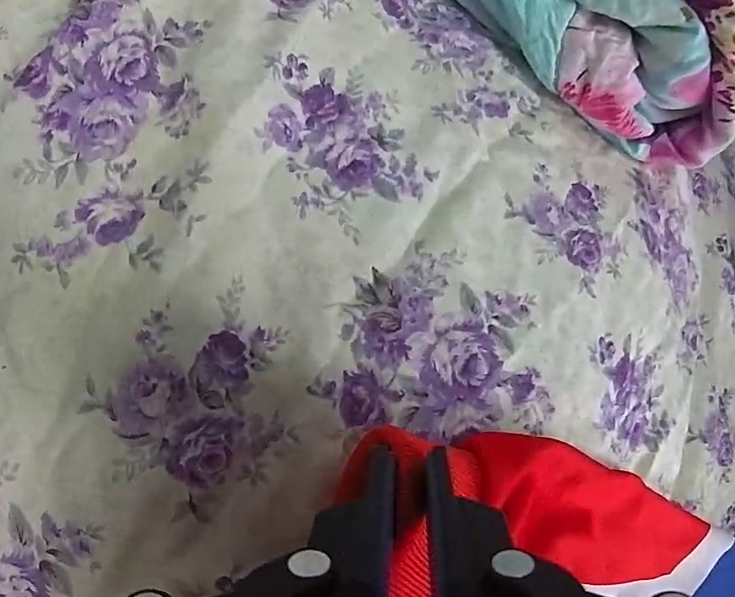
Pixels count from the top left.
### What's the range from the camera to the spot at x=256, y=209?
15.5 cm

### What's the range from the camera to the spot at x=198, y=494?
13.0 cm

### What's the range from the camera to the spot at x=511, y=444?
14.9 cm

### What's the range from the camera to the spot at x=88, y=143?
13.8 cm

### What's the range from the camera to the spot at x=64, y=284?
12.8 cm

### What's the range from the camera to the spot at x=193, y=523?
12.8 cm

